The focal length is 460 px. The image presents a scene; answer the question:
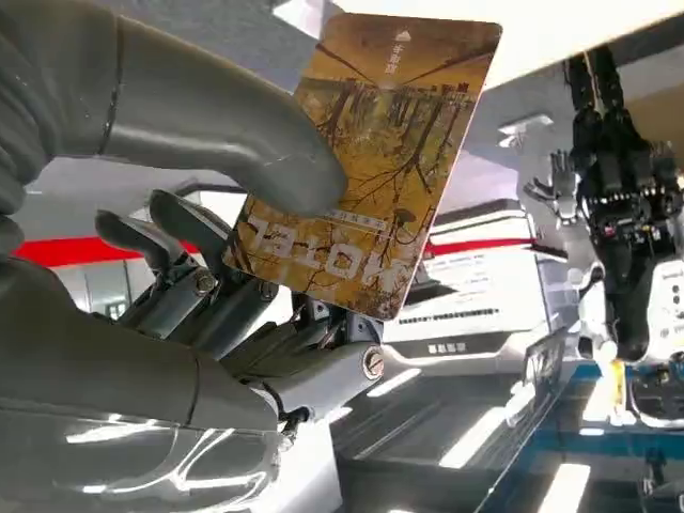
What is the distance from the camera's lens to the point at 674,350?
1706 millimetres

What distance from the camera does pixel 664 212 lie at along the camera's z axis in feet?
5.87

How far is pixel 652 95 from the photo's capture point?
2563 millimetres

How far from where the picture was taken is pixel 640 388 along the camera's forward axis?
5.938 feet

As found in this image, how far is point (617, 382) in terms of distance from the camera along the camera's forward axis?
1831 mm

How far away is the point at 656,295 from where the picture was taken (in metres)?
1.71
